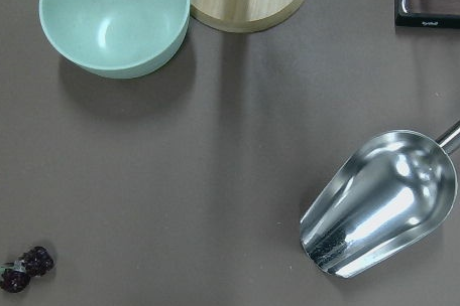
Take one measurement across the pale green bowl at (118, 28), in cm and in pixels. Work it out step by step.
Actual size ~ 12.7 cm
Edge pixels: (42, 28), (187, 28)
Size in pixels = 187 - 42 = 145 px
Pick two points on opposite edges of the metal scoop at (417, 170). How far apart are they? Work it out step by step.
Actual size ~ 8.7 cm
Edge pixels: (384, 133), (451, 207)
Size in pixels = sqrt((451 - 384)**2 + (207 - 133)**2) = 100 px
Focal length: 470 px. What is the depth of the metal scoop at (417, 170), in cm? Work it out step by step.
Distance = focal length * actual size / size in pixels = 470 * 8.7 / 100 = 40.9 cm
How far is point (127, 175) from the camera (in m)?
0.445
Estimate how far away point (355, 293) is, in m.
0.428
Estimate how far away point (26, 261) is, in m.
0.414
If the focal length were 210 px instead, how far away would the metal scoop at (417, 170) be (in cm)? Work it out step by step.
Distance = focal length * actual size / size in pixels = 210 * 8.7 / 100 = 18.3 cm
